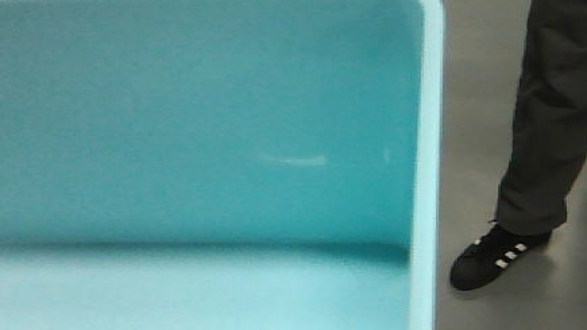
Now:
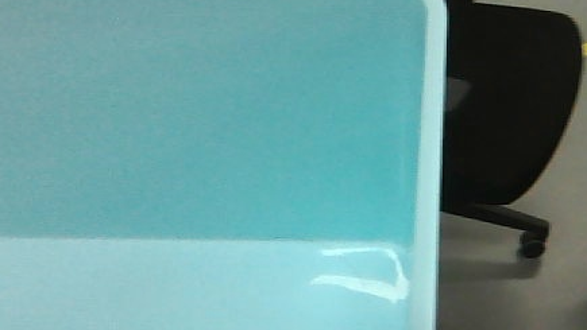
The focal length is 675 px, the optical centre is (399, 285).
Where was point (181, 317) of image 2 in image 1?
[168, 312]
